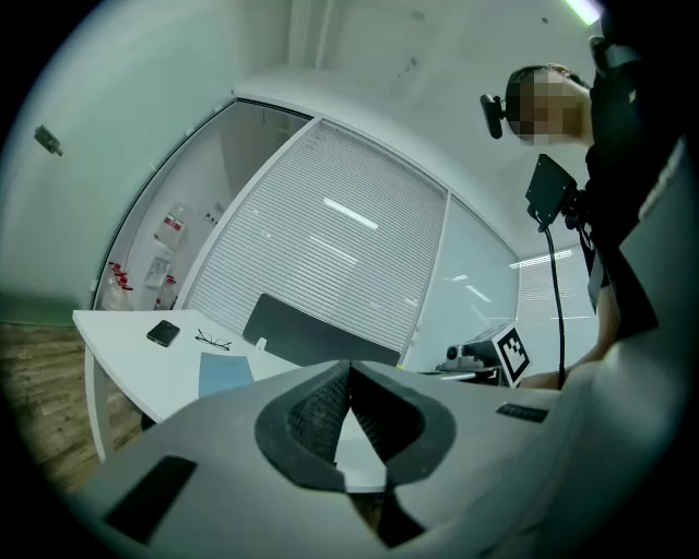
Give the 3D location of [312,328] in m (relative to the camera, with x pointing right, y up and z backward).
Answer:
(-0.159, -0.239, -0.754)

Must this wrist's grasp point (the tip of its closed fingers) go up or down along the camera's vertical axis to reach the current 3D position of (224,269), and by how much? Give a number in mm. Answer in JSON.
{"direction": "up", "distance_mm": 99}

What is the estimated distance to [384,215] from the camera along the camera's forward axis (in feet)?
3.345

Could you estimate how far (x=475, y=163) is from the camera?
1402 millimetres

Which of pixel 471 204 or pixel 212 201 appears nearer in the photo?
pixel 471 204

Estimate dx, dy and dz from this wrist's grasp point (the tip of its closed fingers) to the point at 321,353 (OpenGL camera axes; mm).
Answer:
(-127, -309, -634)

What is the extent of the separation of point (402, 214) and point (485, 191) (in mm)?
1327

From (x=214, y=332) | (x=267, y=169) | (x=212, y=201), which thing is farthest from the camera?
(x=212, y=201)

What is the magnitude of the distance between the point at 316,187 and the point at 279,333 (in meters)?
0.864

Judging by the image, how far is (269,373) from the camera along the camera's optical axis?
0.514 metres

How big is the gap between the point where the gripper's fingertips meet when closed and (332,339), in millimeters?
706

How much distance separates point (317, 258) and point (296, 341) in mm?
435

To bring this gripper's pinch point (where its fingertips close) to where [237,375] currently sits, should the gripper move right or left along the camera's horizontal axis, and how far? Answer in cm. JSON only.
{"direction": "left", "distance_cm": 31.8}

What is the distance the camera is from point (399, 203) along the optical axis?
1.068 meters

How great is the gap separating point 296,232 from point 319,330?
535mm

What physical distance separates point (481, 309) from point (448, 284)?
436 millimetres

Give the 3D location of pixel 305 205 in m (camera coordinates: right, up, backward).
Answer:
(-0.241, 0.422, -0.904)

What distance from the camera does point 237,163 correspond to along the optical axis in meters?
1.803

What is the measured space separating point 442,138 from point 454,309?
5.974 ft

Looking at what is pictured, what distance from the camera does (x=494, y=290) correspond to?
1.188m

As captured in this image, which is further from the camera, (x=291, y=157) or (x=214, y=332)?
(x=291, y=157)

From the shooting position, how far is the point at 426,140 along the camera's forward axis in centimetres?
128.1

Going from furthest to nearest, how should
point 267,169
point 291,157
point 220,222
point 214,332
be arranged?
point 291,157 → point 267,169 → point 220,222 → point 214,332

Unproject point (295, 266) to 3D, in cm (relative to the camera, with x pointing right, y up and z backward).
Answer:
(-26.6, 5.7, -83.7)

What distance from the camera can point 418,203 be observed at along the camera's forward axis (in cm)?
111.7

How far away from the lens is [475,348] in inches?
6.45

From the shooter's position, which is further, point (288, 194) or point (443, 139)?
point (443, 139)
